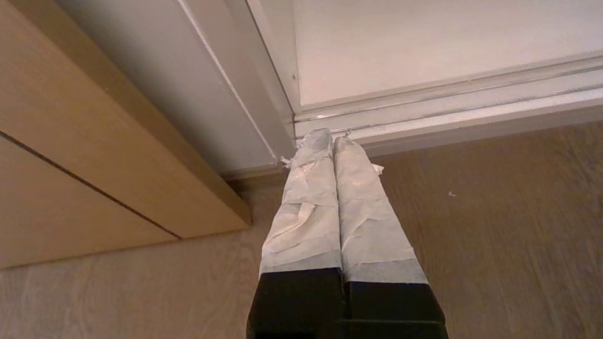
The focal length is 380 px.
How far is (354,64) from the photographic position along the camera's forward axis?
78.1 centimetres

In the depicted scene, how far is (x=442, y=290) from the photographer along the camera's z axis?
2.051ft

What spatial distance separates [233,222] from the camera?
0.675 metres

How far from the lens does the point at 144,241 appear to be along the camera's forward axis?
71.0cm

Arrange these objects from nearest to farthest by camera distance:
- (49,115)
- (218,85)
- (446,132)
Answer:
(49,115) → (218,85) → (446,132)

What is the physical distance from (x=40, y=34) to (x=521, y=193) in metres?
0.730

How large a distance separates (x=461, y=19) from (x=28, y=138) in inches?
31.11

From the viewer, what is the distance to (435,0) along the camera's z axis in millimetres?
816

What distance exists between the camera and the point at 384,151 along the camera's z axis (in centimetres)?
75.0

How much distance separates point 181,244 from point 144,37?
42.5 cm

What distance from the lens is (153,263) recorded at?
72.3cm

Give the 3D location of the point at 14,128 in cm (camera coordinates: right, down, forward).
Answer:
(-31.4, -4.5, 39.8)

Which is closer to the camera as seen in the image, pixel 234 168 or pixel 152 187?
pixel 152 187

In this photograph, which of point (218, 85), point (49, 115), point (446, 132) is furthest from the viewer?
point (446, 132)

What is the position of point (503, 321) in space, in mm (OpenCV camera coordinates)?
(313, 235, 590)

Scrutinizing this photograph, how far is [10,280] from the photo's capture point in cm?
76.8

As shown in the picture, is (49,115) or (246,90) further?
(246,90)

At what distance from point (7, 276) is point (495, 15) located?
1151 mm

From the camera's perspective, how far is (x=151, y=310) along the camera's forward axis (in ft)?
2.240

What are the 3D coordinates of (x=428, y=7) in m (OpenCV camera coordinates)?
(0.275, -0.352, 0.810)

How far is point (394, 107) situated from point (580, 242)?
1.251 feet

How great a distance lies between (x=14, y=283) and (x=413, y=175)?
839 mm

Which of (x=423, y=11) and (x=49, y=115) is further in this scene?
(x=423, y=11)
